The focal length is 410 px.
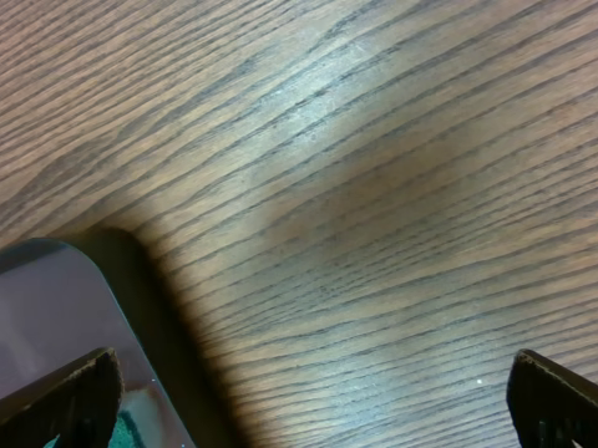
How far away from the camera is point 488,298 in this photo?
0.615 ft

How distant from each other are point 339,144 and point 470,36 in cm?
6.8

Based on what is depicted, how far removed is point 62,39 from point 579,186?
238mm

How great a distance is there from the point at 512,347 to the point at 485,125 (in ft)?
0.355

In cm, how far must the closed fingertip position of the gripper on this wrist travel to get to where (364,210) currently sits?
10.3

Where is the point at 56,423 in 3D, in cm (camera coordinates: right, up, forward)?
(-4.4, -3.7, 7.5)

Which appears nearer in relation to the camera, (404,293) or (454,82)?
(454,82)

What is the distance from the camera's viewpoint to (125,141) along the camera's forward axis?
0.633ft

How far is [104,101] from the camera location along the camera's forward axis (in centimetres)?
18.9

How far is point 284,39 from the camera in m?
0.171

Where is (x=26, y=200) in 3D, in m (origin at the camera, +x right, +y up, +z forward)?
(-0.138, 0.012, 0.209)

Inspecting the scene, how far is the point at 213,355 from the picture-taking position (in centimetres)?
21.7

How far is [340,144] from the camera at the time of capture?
17.9 centimetres

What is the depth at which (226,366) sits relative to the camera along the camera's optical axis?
21.7cm

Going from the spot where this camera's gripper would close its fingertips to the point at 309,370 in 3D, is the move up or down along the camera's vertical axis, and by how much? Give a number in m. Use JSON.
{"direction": "down", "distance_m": 0.042}

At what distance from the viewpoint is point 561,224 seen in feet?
0.572

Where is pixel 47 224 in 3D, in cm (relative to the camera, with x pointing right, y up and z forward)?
(-12.8, 0.0, 21.0)

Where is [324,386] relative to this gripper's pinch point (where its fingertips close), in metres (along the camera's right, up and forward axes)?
(0.011, -0.051, 0.117)

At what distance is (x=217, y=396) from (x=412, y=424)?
0.106 m

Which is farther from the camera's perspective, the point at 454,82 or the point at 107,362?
the point at 454,82

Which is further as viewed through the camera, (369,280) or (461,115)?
(369,280)

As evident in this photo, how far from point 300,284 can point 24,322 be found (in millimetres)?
155

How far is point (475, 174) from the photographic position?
0.174 m

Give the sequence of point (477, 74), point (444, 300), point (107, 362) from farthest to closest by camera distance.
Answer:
point (444, 300) → point (477, 74) → point (107, 362)

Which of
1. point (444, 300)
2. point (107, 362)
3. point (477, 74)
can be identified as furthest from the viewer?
point (444, 300)

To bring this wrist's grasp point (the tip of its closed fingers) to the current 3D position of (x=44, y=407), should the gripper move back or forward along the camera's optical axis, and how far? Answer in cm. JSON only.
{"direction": "back", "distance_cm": 2.4}

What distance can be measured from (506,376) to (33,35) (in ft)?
0.908
